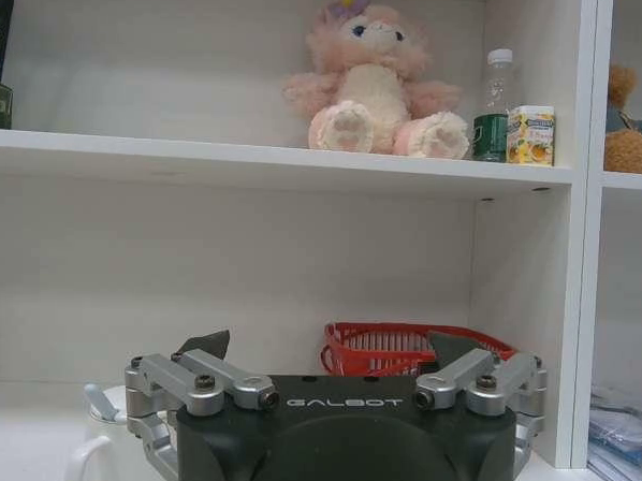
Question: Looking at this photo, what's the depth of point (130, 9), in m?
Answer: 0.663 m

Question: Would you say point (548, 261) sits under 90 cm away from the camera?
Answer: Yes

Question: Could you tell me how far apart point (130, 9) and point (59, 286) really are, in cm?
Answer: 45.9 cm

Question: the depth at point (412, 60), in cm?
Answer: 60.1 cm

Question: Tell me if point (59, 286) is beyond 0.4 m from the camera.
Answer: Yes

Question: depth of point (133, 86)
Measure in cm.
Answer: 66.4 cm

